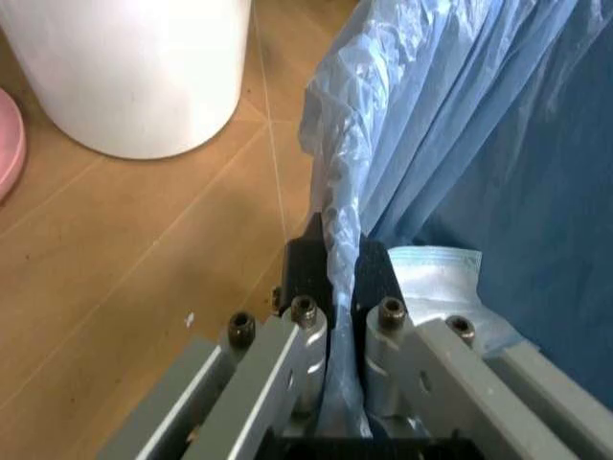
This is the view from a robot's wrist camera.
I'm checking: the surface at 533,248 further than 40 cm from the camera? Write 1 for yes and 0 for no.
0
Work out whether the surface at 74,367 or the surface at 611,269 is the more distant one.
surface at 74,367
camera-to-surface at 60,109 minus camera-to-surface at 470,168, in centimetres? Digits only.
22.3
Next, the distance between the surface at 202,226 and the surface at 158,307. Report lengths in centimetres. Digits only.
10.8
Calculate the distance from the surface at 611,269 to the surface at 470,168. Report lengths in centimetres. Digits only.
8.3
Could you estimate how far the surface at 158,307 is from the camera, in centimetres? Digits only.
40.8
